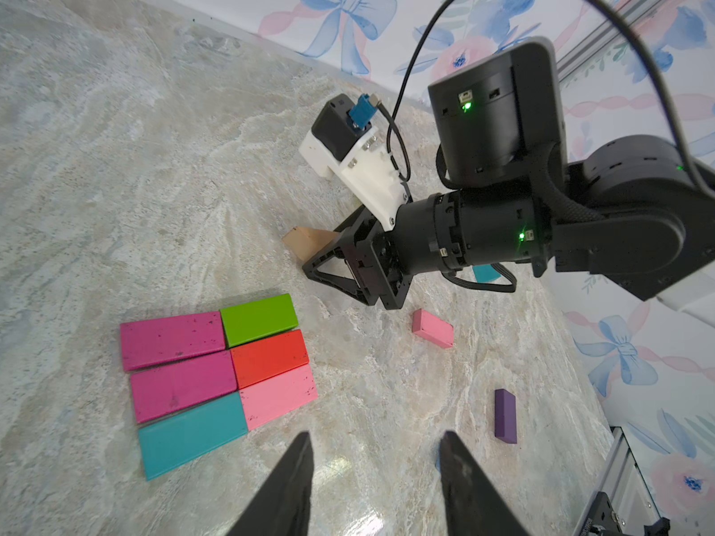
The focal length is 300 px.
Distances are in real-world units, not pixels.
Report the point-to-point distance between point (282, 413) and point (149, 303). A rough figure will do. -> 126 millimeters
Of point (193, 464) and point (485, 498), which sits deeper in the scene? -> point (193, 464)
If I'm looking through this camera, how far away is point (405, 71)? A rough figure will do. -> 541 millimeters
How much farther from the viewer is point (211, 205) than point (282, 413)? A rough figure will do. -> 42 millimeters
I want to know how far point (149, 303) is from the camera. A rough figure will do. -> 232 millimeters
Range to point (161, 479)? A rough figure will do. -> 202 millimeters
